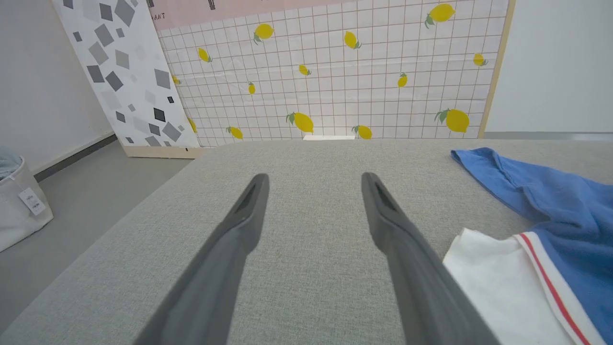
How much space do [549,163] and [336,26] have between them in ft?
2.308

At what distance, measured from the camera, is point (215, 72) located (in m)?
0.968

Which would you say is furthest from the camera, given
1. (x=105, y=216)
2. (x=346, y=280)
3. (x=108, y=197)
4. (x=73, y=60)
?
(x=73, y=60)

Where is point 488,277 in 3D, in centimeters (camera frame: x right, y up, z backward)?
(15.4, -9.6, -18.7)

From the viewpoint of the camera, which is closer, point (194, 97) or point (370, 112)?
point (370, 112)

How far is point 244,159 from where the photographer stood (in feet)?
1.444

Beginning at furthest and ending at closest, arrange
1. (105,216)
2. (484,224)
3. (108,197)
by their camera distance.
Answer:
(108,197)
(105,216)
(484,224)

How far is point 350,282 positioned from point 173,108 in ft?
3.926

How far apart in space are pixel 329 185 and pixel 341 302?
156 millimetres

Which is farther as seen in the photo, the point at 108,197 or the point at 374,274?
the point at 108,197

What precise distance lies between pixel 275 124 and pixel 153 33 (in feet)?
2.027

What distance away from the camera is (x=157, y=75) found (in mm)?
1041

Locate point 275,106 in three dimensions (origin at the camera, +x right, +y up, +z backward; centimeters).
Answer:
(-12.3, 24.2, -98.8)

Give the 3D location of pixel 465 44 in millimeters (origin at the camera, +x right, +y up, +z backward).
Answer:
(513, 380, -721)

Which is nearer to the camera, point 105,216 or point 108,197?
point 105,216

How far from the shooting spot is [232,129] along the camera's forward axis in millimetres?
1104

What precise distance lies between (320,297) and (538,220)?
23.0cm

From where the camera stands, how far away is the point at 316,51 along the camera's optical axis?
0.839 metres

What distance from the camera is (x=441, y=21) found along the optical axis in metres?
0.707

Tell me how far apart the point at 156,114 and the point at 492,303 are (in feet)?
4.568

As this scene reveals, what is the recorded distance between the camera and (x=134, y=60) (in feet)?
3.357

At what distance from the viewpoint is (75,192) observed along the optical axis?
1.157 meters

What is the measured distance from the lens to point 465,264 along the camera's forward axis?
20.0 cm
